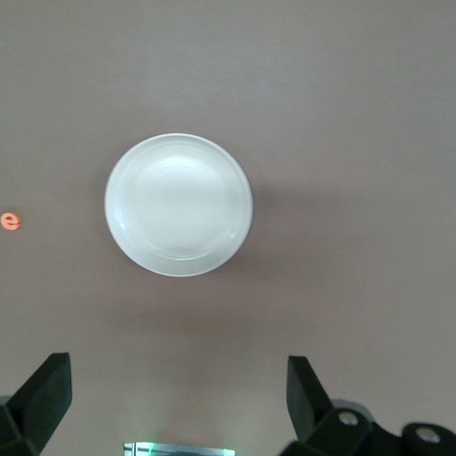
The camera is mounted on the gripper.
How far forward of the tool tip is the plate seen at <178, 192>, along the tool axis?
35.8 cm forward.

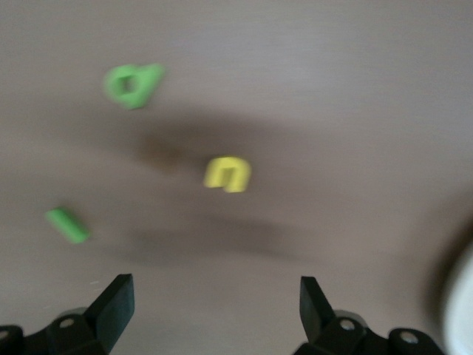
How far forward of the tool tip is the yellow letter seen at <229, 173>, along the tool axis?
5.2 cm forward.

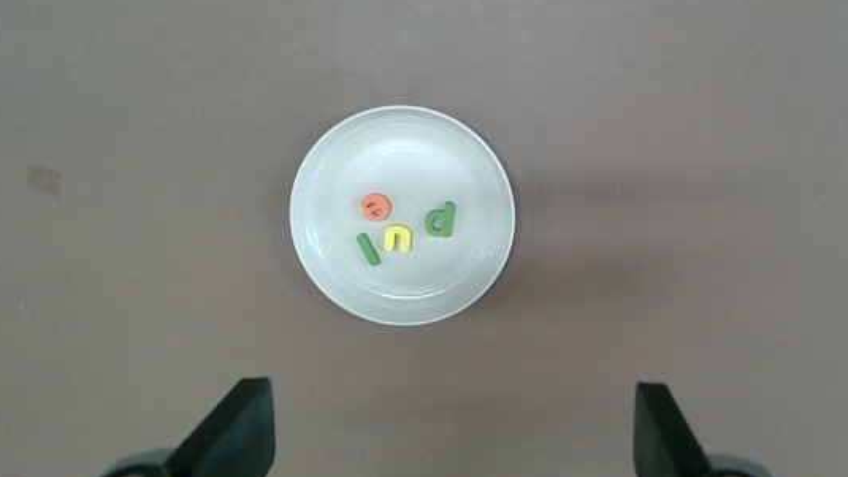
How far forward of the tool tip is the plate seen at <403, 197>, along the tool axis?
39.5 cm forward.

